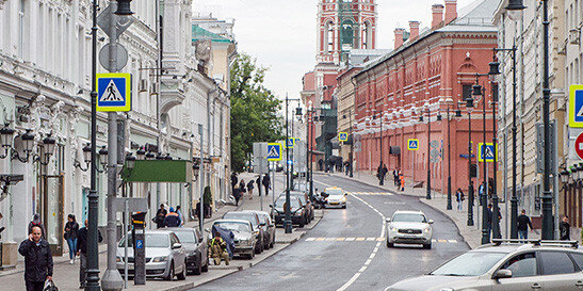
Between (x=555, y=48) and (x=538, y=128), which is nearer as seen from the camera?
(x=538, y=128)

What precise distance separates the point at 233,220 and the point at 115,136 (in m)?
23.1

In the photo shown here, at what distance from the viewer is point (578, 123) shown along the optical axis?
26169 mm

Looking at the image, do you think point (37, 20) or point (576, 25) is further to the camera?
point (576, 25)

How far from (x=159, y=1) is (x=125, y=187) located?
12320mm

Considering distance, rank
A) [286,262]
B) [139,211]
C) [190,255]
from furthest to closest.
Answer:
[286,262] → [190,255] → [139,211]

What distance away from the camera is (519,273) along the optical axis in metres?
22.9

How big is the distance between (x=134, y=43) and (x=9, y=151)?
22372mm

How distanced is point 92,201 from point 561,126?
4952cm

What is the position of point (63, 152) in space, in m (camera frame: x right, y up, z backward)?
(-8.09, -0.27, -51.34)

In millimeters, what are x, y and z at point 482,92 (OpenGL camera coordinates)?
(9765, 2733, -74870)

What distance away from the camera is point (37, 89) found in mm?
46400

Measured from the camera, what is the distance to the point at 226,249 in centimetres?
4807

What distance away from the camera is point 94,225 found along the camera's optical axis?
31.3 metres

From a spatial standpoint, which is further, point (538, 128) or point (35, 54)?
point (35, 54)

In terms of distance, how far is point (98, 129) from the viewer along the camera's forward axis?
59468 millimetres

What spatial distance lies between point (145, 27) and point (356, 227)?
18.3 metres

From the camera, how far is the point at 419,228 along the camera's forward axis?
60.6 m

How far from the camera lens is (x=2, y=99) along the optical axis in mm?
42734

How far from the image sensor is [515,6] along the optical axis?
41.3 metres

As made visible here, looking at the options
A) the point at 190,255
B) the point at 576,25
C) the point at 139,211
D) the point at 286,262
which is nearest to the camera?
the point at 139,211

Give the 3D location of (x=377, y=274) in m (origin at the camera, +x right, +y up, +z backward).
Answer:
(2.55, -3.81, -43.22)

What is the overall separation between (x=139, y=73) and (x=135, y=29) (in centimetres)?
262
